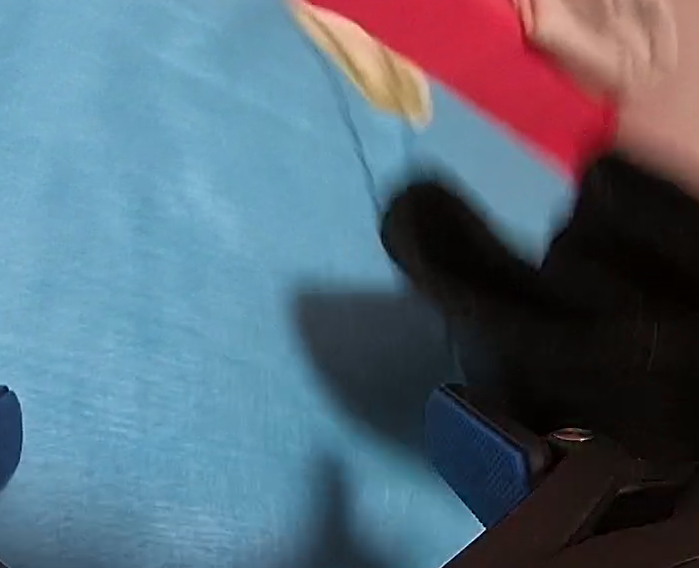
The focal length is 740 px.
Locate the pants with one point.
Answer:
(649, 300)

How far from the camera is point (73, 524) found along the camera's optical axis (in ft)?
0.493

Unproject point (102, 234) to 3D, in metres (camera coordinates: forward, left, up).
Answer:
(0.200, 0.069, 0.013)

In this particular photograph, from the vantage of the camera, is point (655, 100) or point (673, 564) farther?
point (655, 100)

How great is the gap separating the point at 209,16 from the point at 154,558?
0.733ft

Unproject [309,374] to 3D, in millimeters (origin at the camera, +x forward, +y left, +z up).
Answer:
(229, 12, -28)

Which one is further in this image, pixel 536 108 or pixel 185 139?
pixel 536 108

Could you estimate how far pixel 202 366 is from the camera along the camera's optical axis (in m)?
0.201

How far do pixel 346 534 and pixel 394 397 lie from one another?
5.9 cm

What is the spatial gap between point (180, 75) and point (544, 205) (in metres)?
0.264

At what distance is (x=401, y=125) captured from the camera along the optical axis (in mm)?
363

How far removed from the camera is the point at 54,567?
141 mm

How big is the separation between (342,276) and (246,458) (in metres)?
0.090

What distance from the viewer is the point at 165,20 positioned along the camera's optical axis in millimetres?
270

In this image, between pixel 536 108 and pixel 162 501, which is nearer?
pixel 162 501

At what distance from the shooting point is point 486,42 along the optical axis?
35.83 inches

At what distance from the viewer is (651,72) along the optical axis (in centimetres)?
99.9

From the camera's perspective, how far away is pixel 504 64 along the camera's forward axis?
0.941 m
